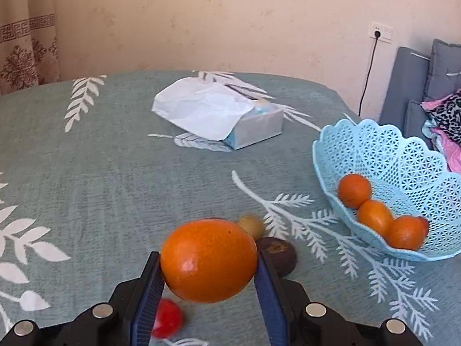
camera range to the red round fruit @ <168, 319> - 6.3 inches
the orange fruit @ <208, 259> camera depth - 3.9 inches
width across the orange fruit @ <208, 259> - 1.5 inches
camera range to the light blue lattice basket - 11.6 inches
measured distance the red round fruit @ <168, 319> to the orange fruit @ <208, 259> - 3.5 inches
